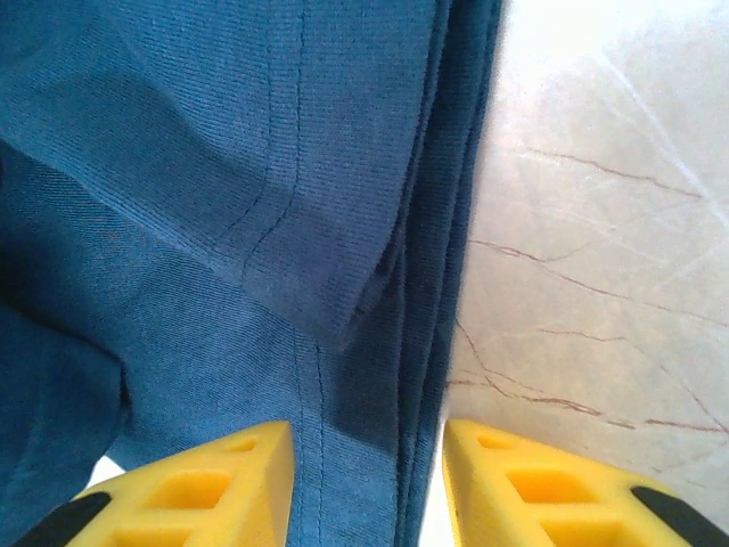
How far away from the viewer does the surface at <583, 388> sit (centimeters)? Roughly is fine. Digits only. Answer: 8
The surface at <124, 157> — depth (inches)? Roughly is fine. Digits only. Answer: 3
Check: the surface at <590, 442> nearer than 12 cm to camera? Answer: Yep
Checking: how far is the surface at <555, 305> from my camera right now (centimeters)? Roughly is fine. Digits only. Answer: 7
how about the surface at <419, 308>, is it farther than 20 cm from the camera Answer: Nope
